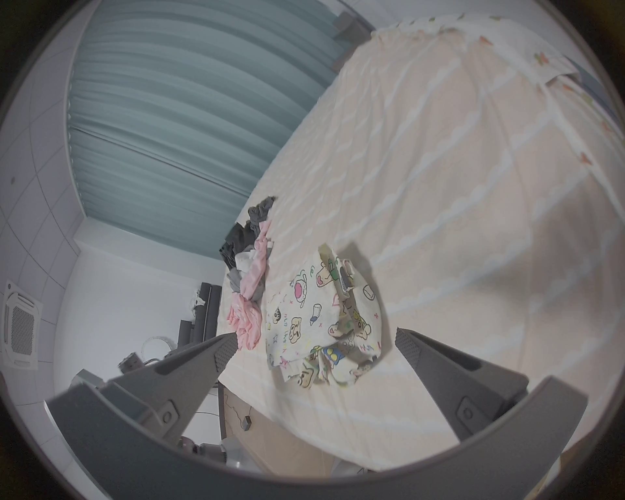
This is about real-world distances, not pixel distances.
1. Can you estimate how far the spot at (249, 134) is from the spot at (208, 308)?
About 91 inches.
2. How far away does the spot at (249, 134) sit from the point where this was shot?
It's about 46 inches away.
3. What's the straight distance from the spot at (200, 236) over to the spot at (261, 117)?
Estimated: 70 inches.
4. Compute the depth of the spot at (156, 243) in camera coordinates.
About 79 inches from the camera.
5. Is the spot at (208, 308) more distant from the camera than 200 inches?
no
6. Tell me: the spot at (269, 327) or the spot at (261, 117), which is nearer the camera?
the spot at (269, 327)
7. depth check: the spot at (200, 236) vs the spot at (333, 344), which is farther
The spot at (200, 236), it's more distant.
